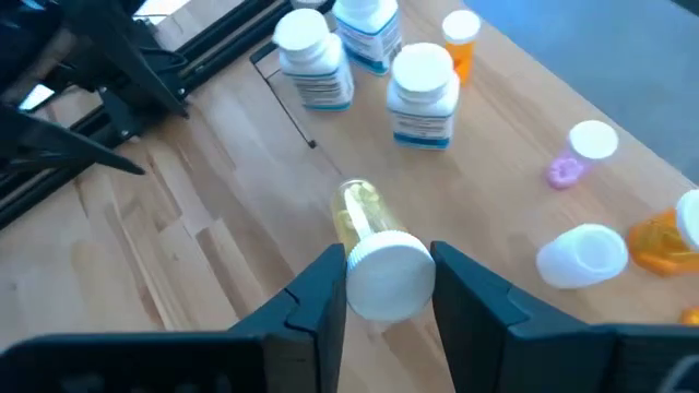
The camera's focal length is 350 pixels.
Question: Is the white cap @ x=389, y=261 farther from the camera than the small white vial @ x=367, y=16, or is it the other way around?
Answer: The small white vial, by depth.

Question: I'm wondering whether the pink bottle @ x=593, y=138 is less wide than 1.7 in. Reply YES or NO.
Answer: YES

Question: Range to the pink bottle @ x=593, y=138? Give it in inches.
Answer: The pink bottle @ x=593, y=138 sits about 8 in away.

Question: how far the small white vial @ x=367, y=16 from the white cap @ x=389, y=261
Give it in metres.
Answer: Roughly 0.24 m.

